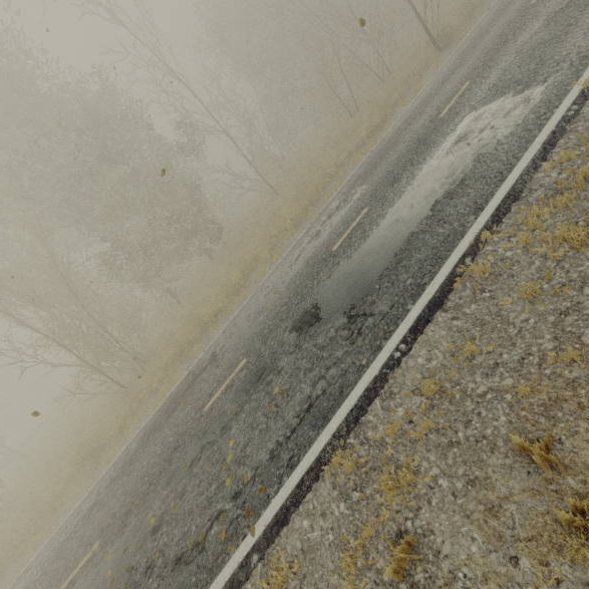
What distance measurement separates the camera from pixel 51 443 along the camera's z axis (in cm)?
2204

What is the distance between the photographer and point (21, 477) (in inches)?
819

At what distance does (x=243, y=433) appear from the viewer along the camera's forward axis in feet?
18.5

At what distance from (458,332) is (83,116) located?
2133cm

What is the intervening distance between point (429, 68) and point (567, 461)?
17.7 m

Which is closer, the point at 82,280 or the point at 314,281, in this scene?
the point at 314,281

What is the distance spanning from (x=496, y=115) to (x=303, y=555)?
8593mm

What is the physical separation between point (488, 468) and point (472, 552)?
2.25 ft

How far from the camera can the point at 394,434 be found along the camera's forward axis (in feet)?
12.3

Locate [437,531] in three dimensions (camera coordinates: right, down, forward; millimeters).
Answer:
(1289, 2150, 2850)

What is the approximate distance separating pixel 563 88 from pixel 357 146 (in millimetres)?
9756

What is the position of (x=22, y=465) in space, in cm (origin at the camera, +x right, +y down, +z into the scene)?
(-2005, 1263, 2285)

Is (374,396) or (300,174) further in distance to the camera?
(300,174)

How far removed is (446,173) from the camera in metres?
6.70

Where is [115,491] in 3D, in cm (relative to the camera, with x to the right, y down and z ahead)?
(-458, 504, 794)

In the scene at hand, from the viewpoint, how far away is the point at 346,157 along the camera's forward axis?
1457 cm

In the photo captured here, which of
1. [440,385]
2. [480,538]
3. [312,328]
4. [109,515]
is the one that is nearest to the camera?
[480,538]

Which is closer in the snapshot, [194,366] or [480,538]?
[480,538]

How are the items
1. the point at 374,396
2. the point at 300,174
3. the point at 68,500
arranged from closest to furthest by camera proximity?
the point at 374,396
the point at 68,500
the point at 300,174

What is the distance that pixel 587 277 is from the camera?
3459 mm

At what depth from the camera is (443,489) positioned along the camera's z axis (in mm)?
3039

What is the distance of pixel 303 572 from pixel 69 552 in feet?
24.8

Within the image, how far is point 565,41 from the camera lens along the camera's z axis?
6.92 m
